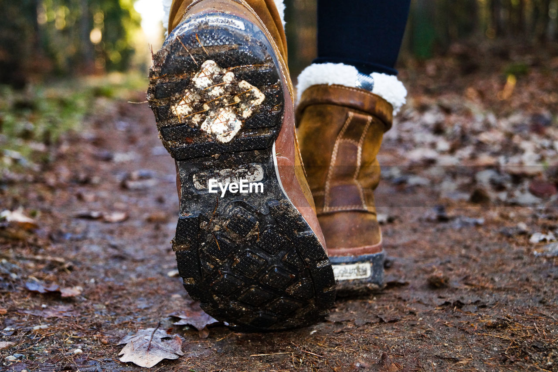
Relative to the black rubber tread located at x=237, y=229, how far back does the brown leather boot located at x=346, y=176 sit?
=> Approximately 4.8 inches
What's the camera's distance to the white fleece boot cuff located at x=350, y=80?
=> Approximately 22.8 inches
Which of the heel label tag or the point at x=293, y=232 is the shorter distance from the camera?
=> The point at x=293, y=232
Depth of the point at x=360, y=8 minus depth of the fallen leaf located at x=150, y=347?
=> Approximately 3.2 inches
What is the true 3D distance from the white fleece boot cuff located at x=350, y=80 to the heel label tag located at x=352, y=271?
=> Approximately 6.5 inches
Say how far the brown leather boot located at x=346, y=176 is from the black rubber tread located at x=237, y=229.
=> Approximately 6.1 inches
How far apart are the fallen leaf located at x=150, y=347 and the point at x=360, y=8 in real space, point to point?
=> Approximately 13.2 inches
